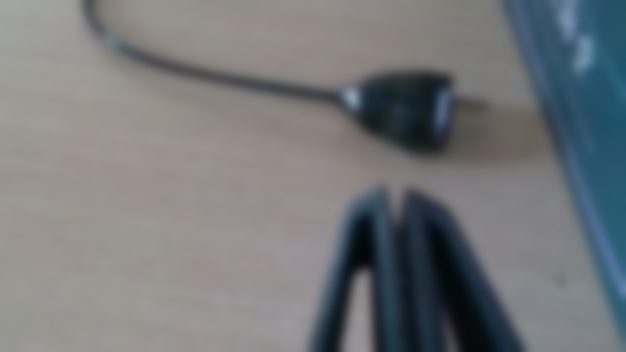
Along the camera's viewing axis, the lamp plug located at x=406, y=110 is 25.3 centimetres out.
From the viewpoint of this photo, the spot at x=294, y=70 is 29.2 centimetres away.
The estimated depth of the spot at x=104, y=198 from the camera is 25.2 centimetres.
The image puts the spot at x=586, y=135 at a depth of 24.2 centimetres.
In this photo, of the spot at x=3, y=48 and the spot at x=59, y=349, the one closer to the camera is the spot at x=59, y=349.
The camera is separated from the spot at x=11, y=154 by 26.3 centimetres.
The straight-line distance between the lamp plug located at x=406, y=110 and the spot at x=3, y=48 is 16.8 centimetres.
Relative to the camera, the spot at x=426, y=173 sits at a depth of 26.3 centimetres.
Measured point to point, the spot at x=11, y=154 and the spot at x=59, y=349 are 8.3 centimetres apart.
